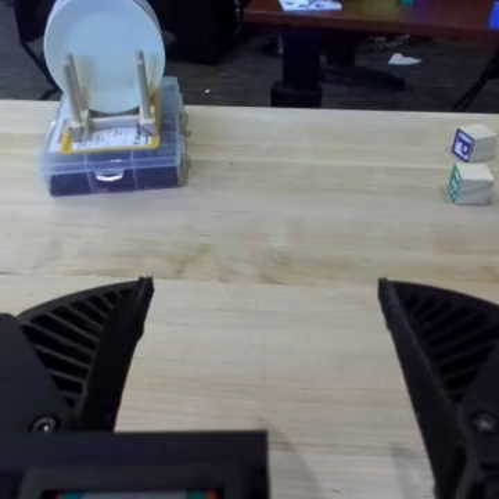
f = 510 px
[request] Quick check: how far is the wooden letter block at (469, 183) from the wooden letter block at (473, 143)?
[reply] 8.1 cm
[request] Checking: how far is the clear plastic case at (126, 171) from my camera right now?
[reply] 48.5 cm
